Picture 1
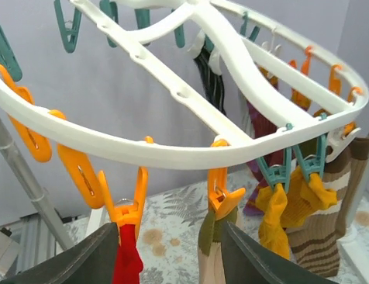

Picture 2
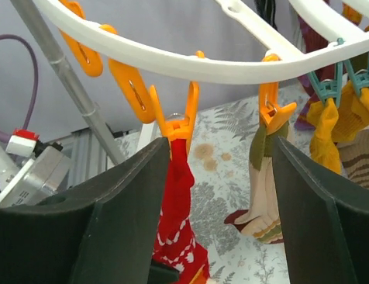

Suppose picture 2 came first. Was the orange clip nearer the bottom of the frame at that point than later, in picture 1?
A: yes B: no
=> B
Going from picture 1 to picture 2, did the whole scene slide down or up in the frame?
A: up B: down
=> A
